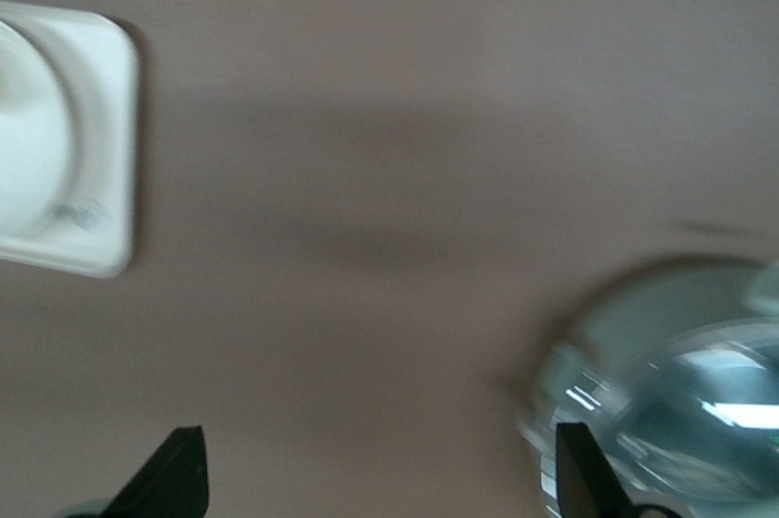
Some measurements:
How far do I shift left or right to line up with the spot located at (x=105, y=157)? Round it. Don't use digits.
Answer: twenty-six centimetres left
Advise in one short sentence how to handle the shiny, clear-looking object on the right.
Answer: Grip it gently and steadily, since its smooth, shiny surface could be slippery or fragile.
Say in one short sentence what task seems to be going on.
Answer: A gripper seems to be moving over a brownish surface, perhaps to pick something up, but the exact task isn't clear.
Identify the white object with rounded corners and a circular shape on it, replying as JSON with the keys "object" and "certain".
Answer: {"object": "white item with rounded corners and a round raised or recessed part, possibly a container or lid", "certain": false}
